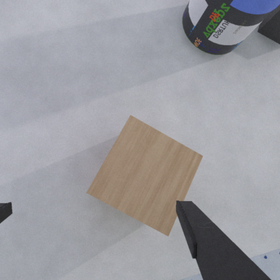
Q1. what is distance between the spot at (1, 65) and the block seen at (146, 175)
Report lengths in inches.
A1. 6.1

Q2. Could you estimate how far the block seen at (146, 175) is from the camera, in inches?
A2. 5.4

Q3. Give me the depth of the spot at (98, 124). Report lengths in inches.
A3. 7.6

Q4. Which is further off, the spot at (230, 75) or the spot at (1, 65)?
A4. spot at (230, 75)

